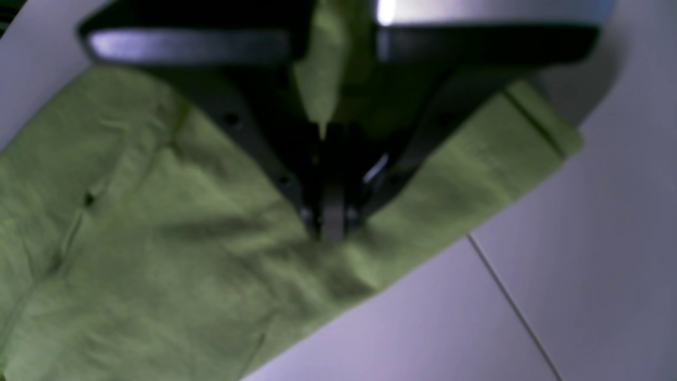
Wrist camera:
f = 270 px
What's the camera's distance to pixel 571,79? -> 10.4 centimetres
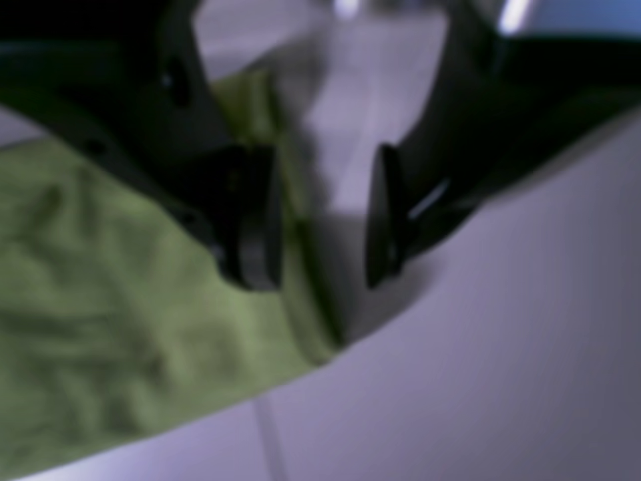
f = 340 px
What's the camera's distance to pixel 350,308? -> 14.9 centimetres
